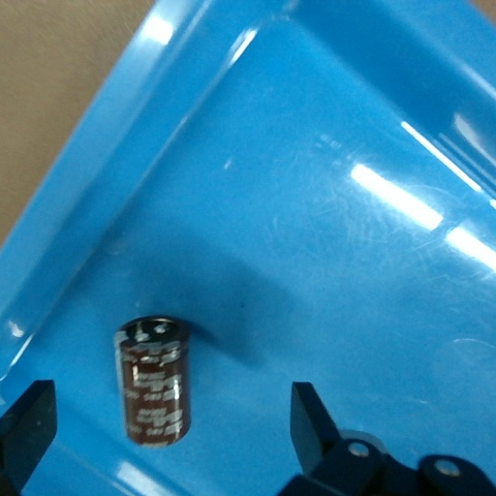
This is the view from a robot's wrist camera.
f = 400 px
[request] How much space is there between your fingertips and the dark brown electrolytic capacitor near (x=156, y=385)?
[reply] 2.0 cm
